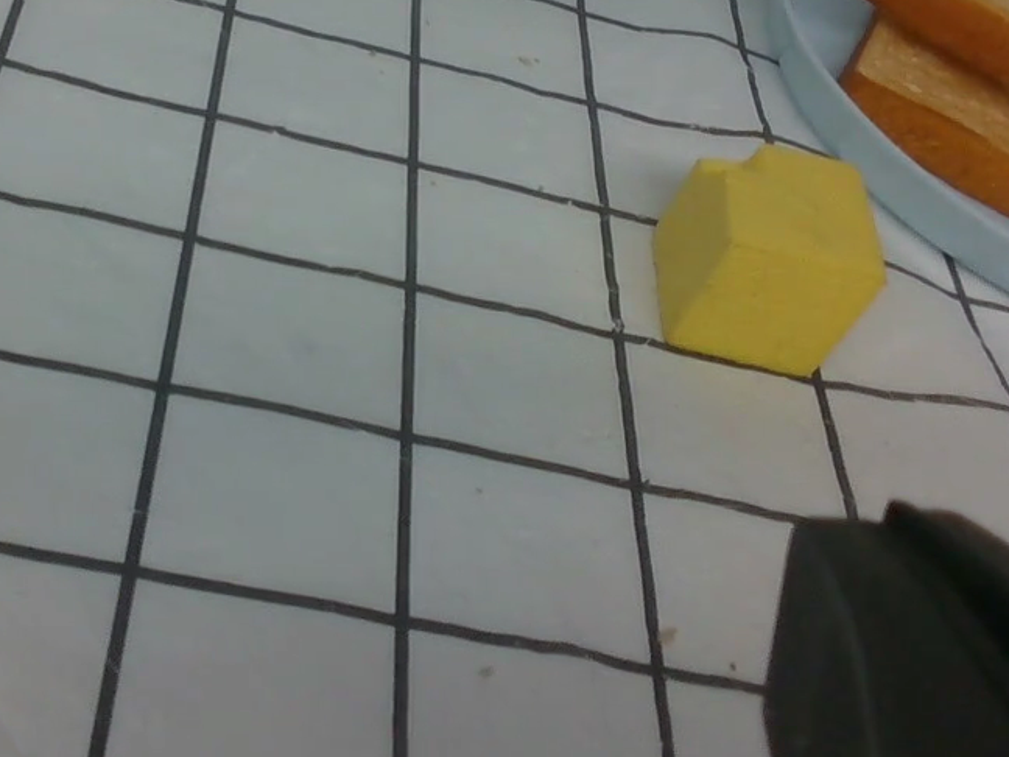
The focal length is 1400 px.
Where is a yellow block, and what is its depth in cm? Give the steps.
Location: (768, 256)
Edges: (656, 228), (882, 286)
Size in pixels = √((882 - 656)² + (286 - 228)²) = 233 px
True size ≈ 5.3 cm
Depth = focal length × true size / size in pixels = 1400 × 5.3 / 233 = 31.8 cm
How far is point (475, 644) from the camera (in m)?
0.25
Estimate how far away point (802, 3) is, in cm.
43.9
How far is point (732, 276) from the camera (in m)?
0.30
